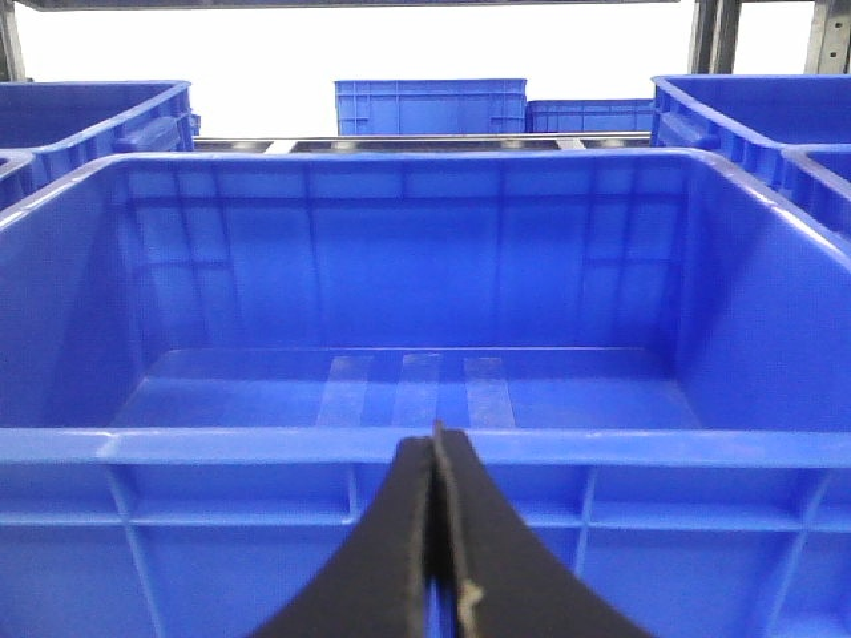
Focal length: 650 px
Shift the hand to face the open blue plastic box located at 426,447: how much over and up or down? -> left 0.2 centimeters, up 1.2 centimeters
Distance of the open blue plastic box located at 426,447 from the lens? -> 10.7 centimeters
